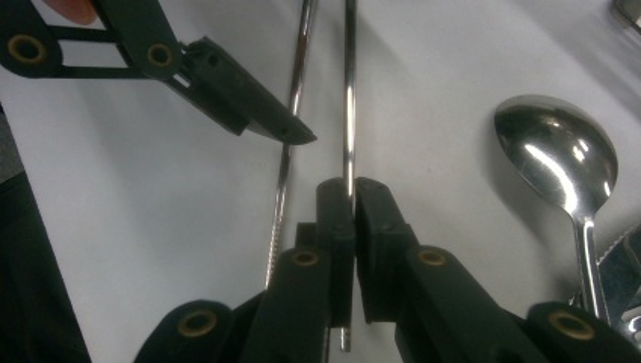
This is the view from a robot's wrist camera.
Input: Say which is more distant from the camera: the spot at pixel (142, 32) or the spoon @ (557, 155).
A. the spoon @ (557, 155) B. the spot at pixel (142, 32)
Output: A
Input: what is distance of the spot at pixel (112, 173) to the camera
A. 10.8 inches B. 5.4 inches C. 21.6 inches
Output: B
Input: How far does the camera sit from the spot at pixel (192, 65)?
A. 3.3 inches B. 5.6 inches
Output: A
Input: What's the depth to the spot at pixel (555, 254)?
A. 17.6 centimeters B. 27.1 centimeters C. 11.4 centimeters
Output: C
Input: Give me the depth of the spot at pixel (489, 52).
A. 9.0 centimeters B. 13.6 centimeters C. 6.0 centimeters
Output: B
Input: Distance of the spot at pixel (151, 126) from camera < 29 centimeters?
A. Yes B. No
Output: A
